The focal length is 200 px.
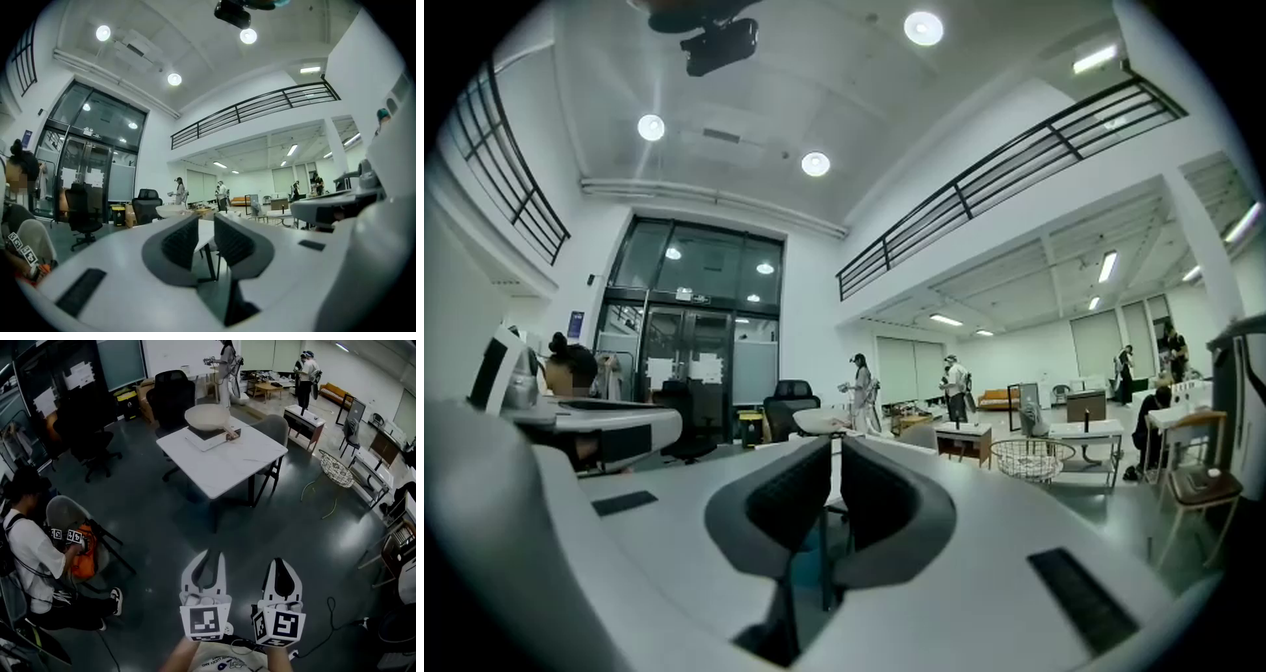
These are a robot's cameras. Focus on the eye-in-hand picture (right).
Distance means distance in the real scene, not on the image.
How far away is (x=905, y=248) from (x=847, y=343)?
2.278m

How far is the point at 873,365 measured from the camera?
15.064 ft

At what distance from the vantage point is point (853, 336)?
14.677 ft

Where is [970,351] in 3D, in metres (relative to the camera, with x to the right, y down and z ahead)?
(4.279, 0.504, 6.191)

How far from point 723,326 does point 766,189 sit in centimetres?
306.4

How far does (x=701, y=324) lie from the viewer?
10.392ft

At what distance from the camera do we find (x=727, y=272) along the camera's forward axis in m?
3.643

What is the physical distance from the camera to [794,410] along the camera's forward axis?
5.314 feet

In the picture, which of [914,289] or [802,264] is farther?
[802,264]

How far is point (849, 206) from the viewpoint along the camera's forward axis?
4081mm

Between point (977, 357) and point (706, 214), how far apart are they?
8.342 metres

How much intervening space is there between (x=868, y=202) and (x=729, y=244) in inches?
123.36

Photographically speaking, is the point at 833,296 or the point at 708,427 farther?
the point at 833,296

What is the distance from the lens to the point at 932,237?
2.587 m

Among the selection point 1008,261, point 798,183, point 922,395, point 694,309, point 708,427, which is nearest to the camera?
point 708,427

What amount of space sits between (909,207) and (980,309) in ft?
8.671

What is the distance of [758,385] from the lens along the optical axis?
11.612 ft

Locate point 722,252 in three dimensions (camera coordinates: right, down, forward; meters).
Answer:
(-2.575, -1.755, 3.642)

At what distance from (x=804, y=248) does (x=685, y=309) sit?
2.757 metres

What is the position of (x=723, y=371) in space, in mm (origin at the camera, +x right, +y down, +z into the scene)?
(-2177, 623, 3218)

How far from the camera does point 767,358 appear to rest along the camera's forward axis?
3742 mm

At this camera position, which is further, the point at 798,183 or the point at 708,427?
the point at 798,183

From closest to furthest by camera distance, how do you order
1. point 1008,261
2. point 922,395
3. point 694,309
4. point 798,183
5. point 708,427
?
point 708,427
point 1008,261
point 694,309
point 798,183
point 922,395
